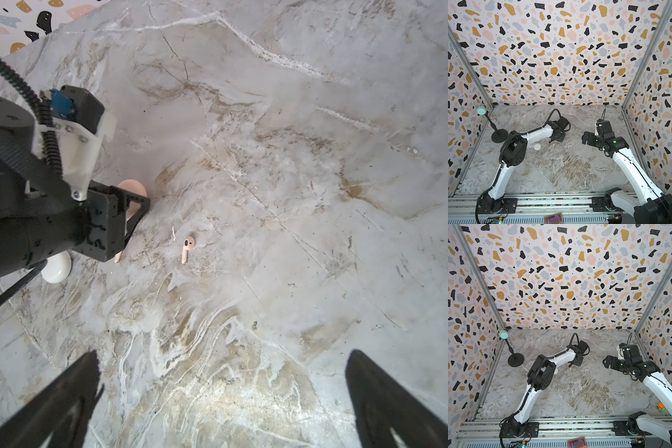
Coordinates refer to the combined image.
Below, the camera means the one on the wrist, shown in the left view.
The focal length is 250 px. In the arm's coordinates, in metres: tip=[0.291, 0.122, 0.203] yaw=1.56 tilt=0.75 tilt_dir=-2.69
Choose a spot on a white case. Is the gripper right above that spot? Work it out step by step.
White case: pixel (57, 267)
Where the gripper would land: (289, 305)
Gap right in the picture: about -0.326 m
Gap up in the picture: about 0.042 m
Picture right, in the arm's axes = (cos(yaw), sin(yaw)) = (cos(1.56), sin(1.56)) = (0.011, 1.000)
Picture up, in the arm's axes = (-sin(yaw), cos(yaw)) = (-1.000, 0.011)
Move = gap right * picture right + gap up * picture up = -0.326 * (0.011, 1.000) + 0.042 * (-1.000, 0.011) = (-0.046, -0.326) m
Goal = tip + move = (0.291, 0.122) + (-0.046, -0.326) = (0.245, -0.204) m
Distance to move = sqrt((-0.046)^2 + (-0.326)^2) = 0.329 m
Lined up (within 0.02 m)? 0.329 >= 0.02, so no
